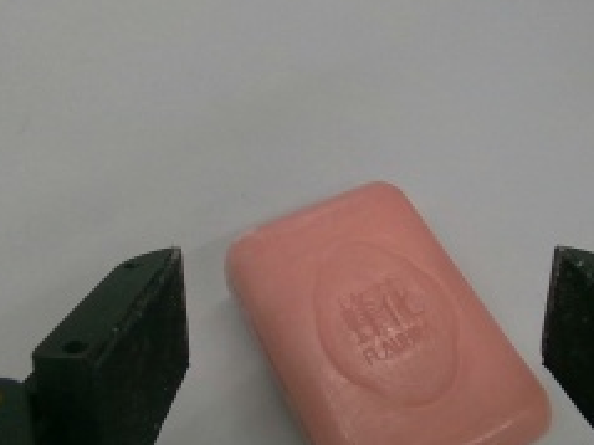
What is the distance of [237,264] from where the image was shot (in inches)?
5.28

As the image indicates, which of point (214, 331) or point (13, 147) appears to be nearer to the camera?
point (214, 331)

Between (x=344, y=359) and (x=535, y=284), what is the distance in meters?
0.077

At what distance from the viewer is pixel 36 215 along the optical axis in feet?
0.557

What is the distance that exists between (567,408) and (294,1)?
18.5 cm

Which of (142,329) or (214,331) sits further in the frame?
(214,331)

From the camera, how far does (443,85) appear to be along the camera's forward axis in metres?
0.208

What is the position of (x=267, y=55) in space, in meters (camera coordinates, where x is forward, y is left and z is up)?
(0.213, 0.011, 0.064)

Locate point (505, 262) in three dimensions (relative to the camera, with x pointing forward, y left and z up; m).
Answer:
(0.166, -0.065, -0.012)

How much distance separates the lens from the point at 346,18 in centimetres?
22.7

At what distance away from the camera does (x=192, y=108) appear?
7.74 inches

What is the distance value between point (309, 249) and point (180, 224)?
0.054 metres

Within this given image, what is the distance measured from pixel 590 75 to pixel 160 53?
0.169 meters

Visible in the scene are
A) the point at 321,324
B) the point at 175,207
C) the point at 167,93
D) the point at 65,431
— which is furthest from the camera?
the point at 167,93

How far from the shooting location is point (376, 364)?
0.118 metres

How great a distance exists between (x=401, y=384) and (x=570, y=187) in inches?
4.26

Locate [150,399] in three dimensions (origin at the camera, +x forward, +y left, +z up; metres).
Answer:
(0.081, 0.022, -0.027)

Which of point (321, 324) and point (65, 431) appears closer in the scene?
point (65, 431)

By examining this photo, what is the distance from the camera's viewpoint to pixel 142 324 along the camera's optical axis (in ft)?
0.261

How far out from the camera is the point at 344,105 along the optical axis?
20.0 centimetres

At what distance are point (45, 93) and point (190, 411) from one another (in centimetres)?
12.9

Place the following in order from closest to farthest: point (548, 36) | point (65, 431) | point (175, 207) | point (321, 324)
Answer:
point (65, 431) → point (321, 324) → point (175, 207) → point (548, 36)

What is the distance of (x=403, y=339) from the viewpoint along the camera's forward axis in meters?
0.121
